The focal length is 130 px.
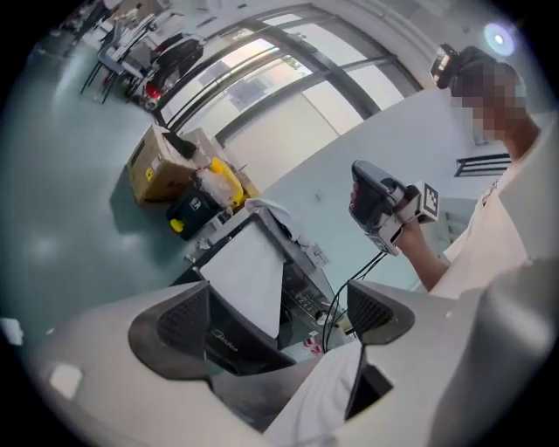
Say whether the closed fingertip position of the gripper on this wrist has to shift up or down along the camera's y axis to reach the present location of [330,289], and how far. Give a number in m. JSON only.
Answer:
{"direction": "down", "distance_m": 0.313}

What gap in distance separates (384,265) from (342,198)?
3.337ft

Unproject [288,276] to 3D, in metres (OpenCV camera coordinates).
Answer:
(0.024, 0.185, 0.411)

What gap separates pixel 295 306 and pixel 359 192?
426 mm

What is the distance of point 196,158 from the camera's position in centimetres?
100.6

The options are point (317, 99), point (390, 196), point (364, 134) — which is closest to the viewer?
point (390, 196)

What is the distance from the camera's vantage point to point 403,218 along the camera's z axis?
6.96 inches

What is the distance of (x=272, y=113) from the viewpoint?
55.59 inches

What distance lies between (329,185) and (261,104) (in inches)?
53.64

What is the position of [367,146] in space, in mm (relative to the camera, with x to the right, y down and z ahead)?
(882, -757, 1117)

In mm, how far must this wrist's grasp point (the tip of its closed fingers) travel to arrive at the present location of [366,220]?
210

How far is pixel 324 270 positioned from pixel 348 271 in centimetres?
28.5

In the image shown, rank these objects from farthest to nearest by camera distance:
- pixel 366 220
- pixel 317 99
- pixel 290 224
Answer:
pixel 317 99 > pixel 290 224 > pixel 366 220

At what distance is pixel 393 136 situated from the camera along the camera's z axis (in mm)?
1074

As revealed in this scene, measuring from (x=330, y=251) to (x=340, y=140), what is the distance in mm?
1114

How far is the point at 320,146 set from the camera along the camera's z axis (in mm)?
1467

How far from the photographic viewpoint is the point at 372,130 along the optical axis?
1.083 metres

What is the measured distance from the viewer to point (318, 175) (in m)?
1.189

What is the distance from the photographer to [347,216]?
1.243m

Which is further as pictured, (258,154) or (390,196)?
(258,154)

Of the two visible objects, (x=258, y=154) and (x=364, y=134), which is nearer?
(x=364, y=134)

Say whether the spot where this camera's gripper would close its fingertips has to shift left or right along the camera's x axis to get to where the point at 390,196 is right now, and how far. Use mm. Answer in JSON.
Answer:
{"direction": "right", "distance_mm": 175}

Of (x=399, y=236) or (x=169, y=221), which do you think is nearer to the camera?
(x=399, y=236)

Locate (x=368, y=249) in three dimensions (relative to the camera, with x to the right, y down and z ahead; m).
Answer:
(0.956, 0.326, 1.290)

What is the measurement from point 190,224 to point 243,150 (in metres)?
1.080

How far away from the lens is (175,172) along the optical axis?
2.662 ft

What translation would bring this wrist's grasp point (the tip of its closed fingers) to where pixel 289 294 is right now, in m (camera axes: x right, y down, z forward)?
(0.020, 0.205, 0.309)
